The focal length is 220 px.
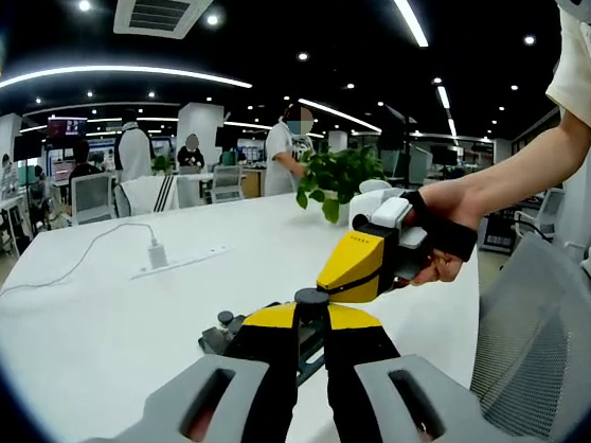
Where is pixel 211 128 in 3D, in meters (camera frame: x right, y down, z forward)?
(-2.159, -2.307, 5.053)

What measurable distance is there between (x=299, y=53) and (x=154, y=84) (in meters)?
3.18

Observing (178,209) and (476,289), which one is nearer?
(476,289)

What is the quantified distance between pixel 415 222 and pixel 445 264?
2.28 inches

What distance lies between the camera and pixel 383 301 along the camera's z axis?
0.36 meters

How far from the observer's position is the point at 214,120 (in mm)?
5062

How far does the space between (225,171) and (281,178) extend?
186.0cm

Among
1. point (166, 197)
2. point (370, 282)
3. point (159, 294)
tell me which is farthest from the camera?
point (166, 197)

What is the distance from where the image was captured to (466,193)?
0.19 m

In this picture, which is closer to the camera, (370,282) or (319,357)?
(370,282)

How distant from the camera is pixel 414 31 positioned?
5.812 feet

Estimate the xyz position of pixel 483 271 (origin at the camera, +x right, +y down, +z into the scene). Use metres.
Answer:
(1.826, 0.530, 1.588)

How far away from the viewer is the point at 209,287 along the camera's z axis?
39.6 centimetres

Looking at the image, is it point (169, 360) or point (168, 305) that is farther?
point (168, 305)

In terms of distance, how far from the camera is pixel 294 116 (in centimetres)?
178.7

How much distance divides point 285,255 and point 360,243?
1.441 ft

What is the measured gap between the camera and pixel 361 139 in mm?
4877

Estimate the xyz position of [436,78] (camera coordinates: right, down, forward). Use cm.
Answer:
(266.9, -269.2, 299.5)

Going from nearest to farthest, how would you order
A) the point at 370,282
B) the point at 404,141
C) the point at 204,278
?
the point at 370,282 < the point at 204,278 < the point at 404,141

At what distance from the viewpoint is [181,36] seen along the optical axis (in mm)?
1868

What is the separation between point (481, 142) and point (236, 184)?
19.757 feet

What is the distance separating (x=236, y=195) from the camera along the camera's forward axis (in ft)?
11.58

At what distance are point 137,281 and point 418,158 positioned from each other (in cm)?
479.2
